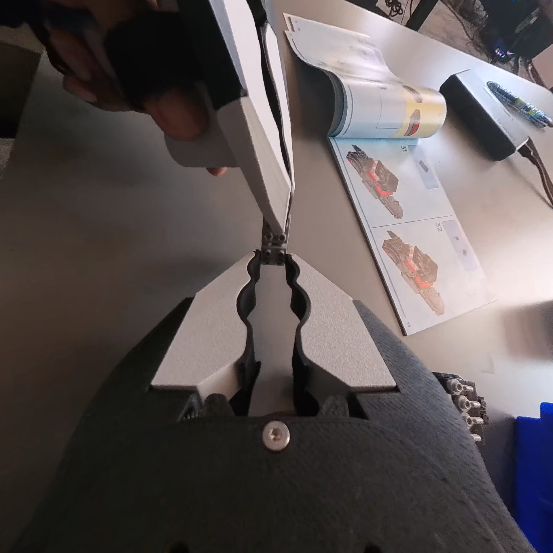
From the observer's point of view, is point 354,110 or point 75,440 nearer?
point 75,440

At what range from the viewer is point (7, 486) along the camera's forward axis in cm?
10.1

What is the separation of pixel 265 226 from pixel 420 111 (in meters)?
0.217

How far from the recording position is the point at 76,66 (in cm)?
11.1

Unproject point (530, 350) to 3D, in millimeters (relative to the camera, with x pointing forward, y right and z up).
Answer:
(224, 246, -71)

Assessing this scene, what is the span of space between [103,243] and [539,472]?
0.325m

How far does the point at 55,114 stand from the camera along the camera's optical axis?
0.156m

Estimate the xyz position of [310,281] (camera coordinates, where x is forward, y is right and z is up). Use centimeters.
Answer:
(10.8, 1.6, -0.2)

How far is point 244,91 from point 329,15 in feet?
1.117

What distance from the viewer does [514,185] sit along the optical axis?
306 mm

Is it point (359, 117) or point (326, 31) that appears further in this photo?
point (326, 31)

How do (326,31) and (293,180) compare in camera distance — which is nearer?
(293,180)

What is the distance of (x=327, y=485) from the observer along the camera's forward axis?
44mm

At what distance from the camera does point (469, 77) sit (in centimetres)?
31.1

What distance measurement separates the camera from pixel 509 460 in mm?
181

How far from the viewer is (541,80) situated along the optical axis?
2.827 meters

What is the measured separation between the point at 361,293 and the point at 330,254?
40mm

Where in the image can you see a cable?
[536, 162]
